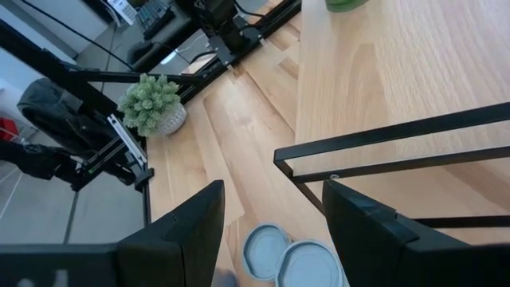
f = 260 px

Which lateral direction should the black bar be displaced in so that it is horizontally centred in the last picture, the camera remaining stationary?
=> left
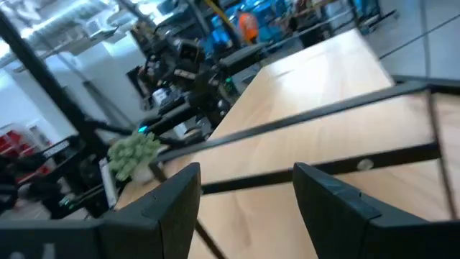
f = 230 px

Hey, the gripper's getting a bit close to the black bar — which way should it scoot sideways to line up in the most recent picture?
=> right
